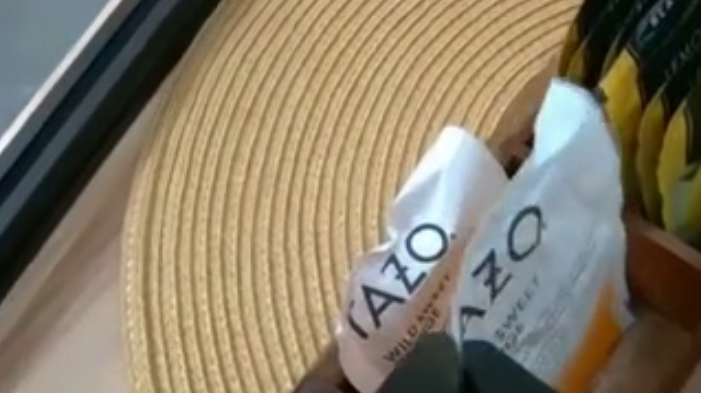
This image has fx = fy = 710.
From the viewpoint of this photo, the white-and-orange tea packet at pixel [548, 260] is 13 centimetres away.
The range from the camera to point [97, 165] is 25 centimetres.
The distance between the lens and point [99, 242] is 24 centimetres.
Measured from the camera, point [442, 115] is 24 centimetres away.
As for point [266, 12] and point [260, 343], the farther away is point [266, 12].
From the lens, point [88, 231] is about 25 centimetres away.
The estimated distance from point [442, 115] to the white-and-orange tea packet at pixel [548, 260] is 12 centimetres.
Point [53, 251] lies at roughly 24 centimetres from the camera.
